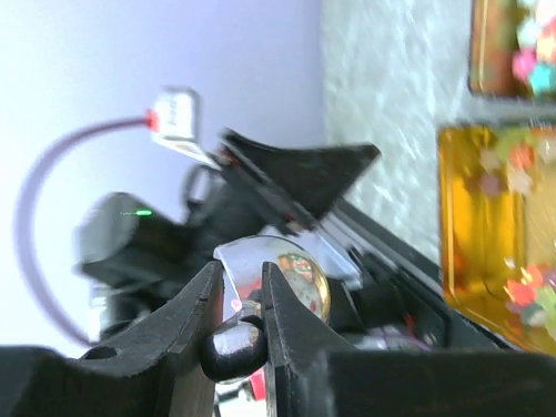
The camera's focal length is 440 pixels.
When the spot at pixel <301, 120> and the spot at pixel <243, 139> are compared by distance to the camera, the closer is the spot at pixel <243, 139>.
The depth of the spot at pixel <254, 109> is 74.7 cm.
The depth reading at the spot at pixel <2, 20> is 60.0 cm.
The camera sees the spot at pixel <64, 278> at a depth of 73.6 cm.
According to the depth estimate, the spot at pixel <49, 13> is 61.6 cm from the camera.
